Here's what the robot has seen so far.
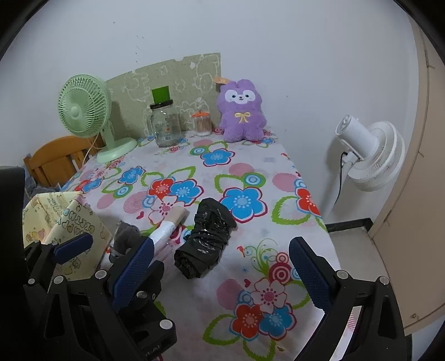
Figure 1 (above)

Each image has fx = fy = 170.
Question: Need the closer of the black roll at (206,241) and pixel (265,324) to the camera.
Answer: Pixel (265,324) is nearer the lens.

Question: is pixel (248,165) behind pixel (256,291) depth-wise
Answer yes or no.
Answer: Yes

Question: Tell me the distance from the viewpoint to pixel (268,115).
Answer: 56.4 cm.

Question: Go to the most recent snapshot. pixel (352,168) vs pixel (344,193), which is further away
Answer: It would be pixel (344,193).

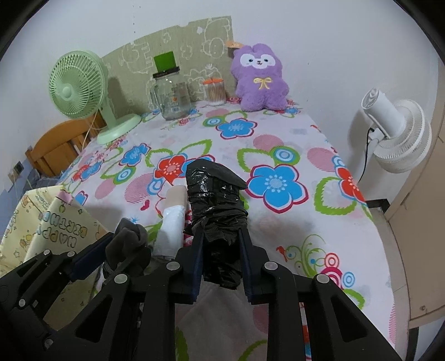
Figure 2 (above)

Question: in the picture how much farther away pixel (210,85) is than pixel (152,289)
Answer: Pixel (210,85) is farther by 32.0 cm.

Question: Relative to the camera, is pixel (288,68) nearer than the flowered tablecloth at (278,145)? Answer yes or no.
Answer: No

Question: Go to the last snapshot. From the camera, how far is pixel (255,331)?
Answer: It's 10.4 cm away.

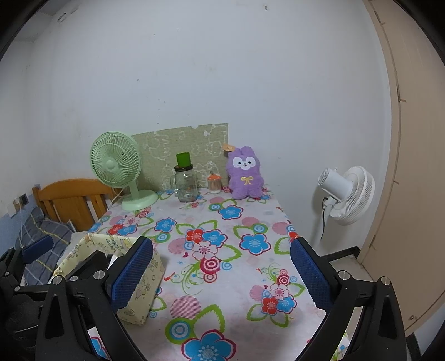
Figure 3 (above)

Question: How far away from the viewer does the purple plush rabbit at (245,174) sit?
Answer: Its depth is about 64.4 cm.

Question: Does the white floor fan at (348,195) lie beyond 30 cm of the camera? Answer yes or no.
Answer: Yes

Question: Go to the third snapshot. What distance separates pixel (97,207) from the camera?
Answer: Somewhere near 79.2 cm.

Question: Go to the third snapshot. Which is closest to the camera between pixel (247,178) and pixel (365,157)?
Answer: That's pixel (247,178).

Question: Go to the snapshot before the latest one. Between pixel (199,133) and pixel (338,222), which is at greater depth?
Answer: Pixel (199,133) is further.

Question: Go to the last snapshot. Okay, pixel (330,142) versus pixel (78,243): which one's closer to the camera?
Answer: Pixel (78,243) is the nearer one.

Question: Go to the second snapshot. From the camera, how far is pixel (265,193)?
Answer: I'd say 20.4 cm.

